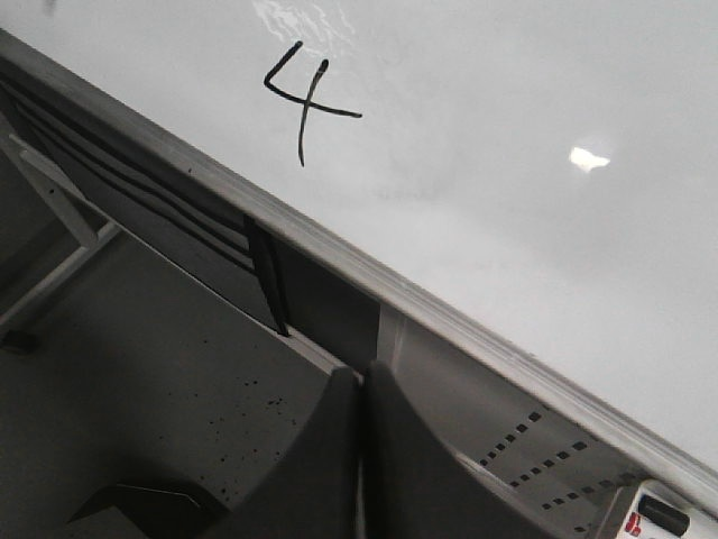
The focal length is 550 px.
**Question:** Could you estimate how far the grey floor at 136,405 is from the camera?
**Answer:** The depth is 44.5in.

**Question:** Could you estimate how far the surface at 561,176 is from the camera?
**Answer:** The depth is 10.7in.

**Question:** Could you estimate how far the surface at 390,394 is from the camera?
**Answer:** The depth is 3.9in.

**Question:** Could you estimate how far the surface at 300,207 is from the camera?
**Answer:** The depth is 13.5in.

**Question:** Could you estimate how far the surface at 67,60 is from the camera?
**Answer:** The depth is 15.9in.

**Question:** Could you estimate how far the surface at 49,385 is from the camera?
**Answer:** The depth is 45.3in.

